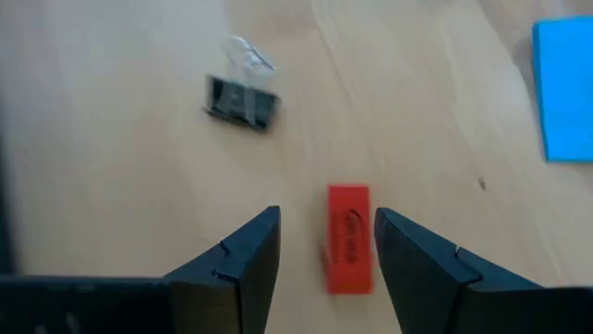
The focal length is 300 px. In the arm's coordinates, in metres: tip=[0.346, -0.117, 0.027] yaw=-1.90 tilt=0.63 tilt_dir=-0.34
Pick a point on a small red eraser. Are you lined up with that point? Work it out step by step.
Small red eraser: pixel (349, 238)
Going straight down, the gripper lands at: (320, 230)
Offset right in the image ≈ 0.012 m
Offset up in the image ≈ -0.004 m
Image right, in the arm's axes = (cos(yaw), sin(yaw)) = (cos(-1.90), sin(-1.90)) = (-0.323, -0.946)
Image up, in the arm's axes = (-sin(yaw), cos(yaw)) = (0.946, -0.323)
Move = offset right × image right + offset up × image up = 0.012 × (-0.323, -0.946) + (-0.004) × (0.946, -0.323) = (-0.008, -0.010) m
Target = tip + move = (0.346, -0.117) + (-0.008, -0.010) = (0.338, -0.127) m
Distance to move = √((-0.008)² + (-0.010)²) = 0.013 m
Lined up (within 0.02 m)? 0.013 < 0.02, so yes
